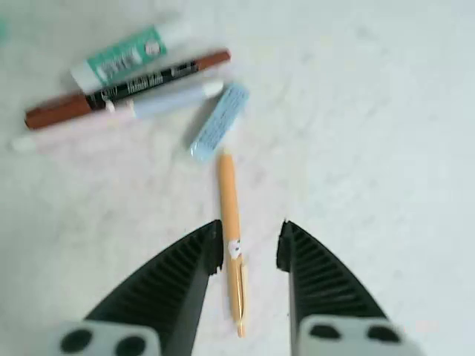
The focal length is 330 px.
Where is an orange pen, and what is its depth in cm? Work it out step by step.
Position in the image: (228, 201)
Opposite edges: (223, 148), (242, 336)
Size in pixels = √((242 - 223)² + (336 - 148)²) = 189 px
True size ≈ 14.3 cm
Distance from the camera = focal length · true size / size in pixels = 330 · 14.3 / 189 = 25.0 cm
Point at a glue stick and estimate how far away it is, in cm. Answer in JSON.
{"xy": [122, 55], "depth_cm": 21.4}
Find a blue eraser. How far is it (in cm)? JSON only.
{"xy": [217, 122], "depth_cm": 22.6}
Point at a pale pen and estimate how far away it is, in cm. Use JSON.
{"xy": [119, 111], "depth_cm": 22.7}
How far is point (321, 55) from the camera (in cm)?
25.0
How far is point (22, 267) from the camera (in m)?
0.231
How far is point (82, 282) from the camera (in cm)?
23.6
